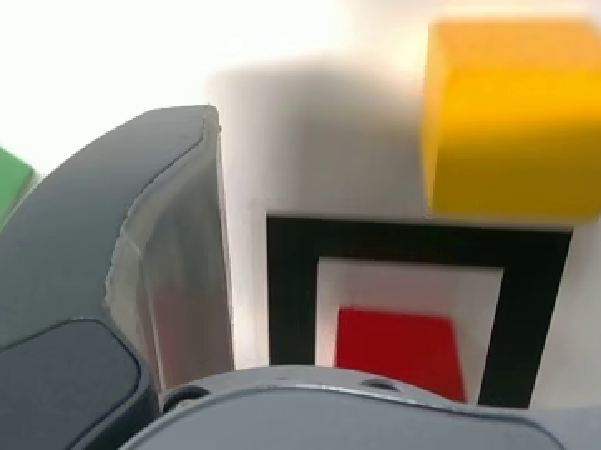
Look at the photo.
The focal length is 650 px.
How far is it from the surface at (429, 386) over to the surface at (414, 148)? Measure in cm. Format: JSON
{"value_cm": 7.5}
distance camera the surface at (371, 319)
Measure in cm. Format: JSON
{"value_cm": 23.8}
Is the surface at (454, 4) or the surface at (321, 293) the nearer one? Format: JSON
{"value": "surface at (454, 4)"}
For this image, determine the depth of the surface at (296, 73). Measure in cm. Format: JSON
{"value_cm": 19.5}
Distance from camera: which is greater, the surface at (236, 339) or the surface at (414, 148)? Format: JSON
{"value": "surface at (236, 339)"}
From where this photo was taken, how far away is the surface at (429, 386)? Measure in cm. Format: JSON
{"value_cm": 21.6}
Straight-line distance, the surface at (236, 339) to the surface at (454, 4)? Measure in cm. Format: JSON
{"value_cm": 14.6}
